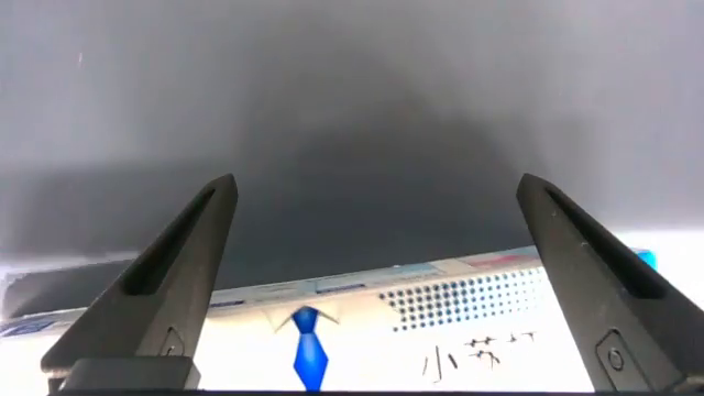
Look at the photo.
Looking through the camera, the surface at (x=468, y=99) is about 16.5 centimeters away.
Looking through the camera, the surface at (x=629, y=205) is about 17.7 centimeters away.
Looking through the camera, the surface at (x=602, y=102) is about 16.8 centimeters away.
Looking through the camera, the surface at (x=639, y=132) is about 17.3 centimeters away.
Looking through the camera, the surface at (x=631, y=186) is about 17.6 centimeters away.
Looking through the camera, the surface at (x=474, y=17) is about 15.6 centimeters away.
